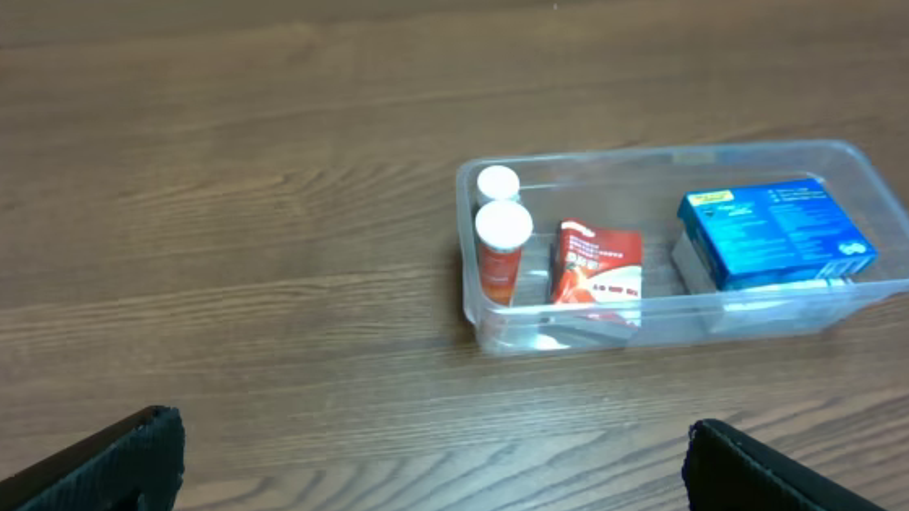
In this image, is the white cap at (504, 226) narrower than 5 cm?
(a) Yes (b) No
(a)
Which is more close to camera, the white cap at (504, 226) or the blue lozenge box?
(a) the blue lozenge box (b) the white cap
(b)
